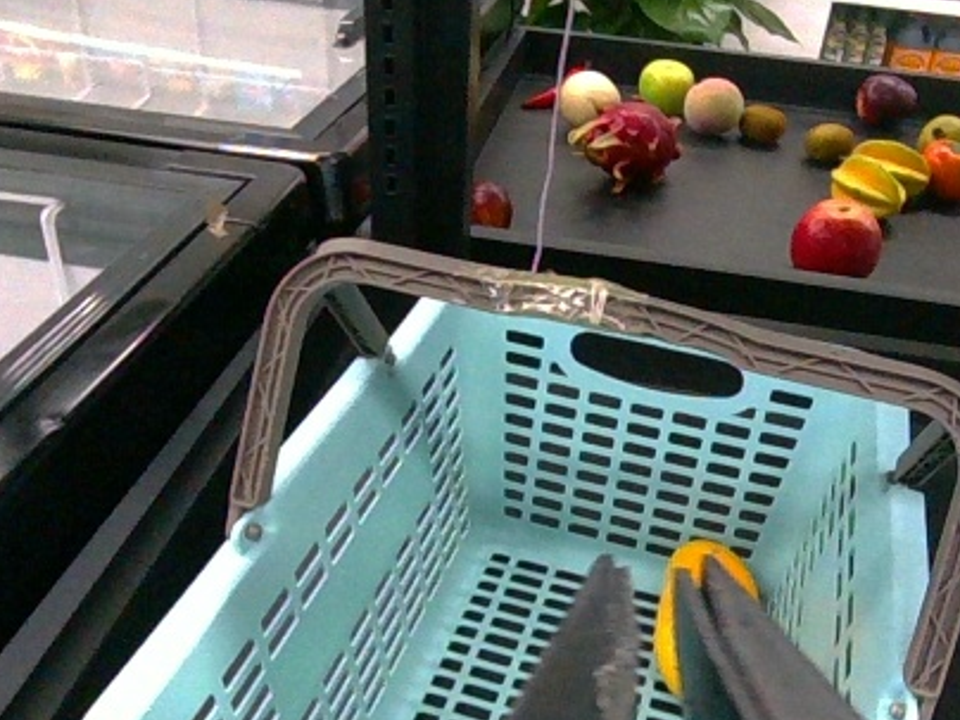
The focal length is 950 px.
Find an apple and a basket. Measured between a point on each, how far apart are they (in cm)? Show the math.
Apple: pixel (837, 236), depth ≈ 101.6 cm
Basket: pixel (310, 709), depth ≈ 46.6 cm
Difference across the image ≈ 53.7 cm
Depth difference = 101.6 - 46.6 = 55.0 cm
Distance = √(difference across the image² + depth difference²) = √(53.7² + 55.0²) = 76.9 cm
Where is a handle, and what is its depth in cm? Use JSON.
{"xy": [348, 264], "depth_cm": 37.6}
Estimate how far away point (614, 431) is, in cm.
61.8
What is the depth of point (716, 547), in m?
0.62
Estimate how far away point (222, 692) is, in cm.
38.1
